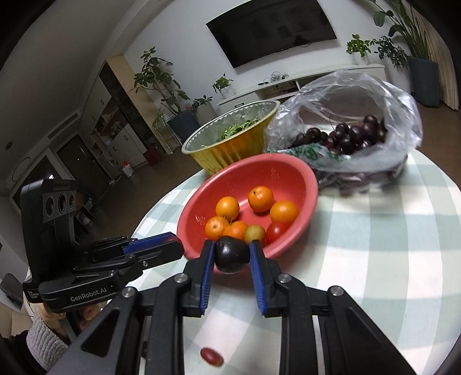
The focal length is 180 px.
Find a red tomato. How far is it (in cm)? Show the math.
Position in the image: (277, 231)
Edge pixels: (266, 241), (282, 223)
Size in the image = sqrt((282 - 266)^2 + (241 - 223)^2) = 24 px
Real size ≈ 2.8 cm
Distance from the camera = focal length * real size / size in the image = 180 * 2.8 / 24 = 21.0 cm
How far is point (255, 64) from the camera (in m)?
1.703
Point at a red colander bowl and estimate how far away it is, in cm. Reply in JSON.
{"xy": [300, 179], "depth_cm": 21.4}
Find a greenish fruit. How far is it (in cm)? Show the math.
Position in the image: (254, 233)
Edge pixels: (244, 234), (265, 234)
Size in the image = 265 - 244 = 21 px
Real size ≈ 2.5 cm
Distance from the camera = focal length * real size / size in the image = 180 * 2.5 / 21 = 21.4 cm
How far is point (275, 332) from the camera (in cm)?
13.7
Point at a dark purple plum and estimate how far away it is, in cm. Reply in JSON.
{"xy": [232, 257], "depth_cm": 11.5}
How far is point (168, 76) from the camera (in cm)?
194.4
